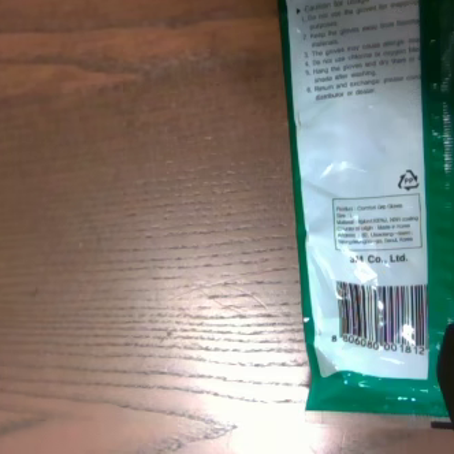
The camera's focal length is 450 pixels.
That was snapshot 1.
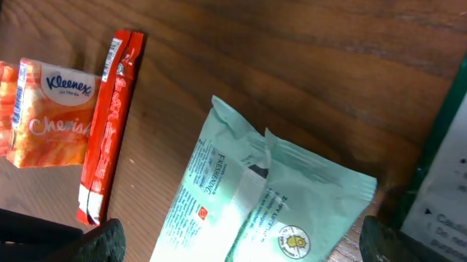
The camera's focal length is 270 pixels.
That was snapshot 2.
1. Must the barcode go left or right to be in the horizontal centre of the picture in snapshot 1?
left
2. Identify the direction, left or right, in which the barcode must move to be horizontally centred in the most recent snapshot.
right
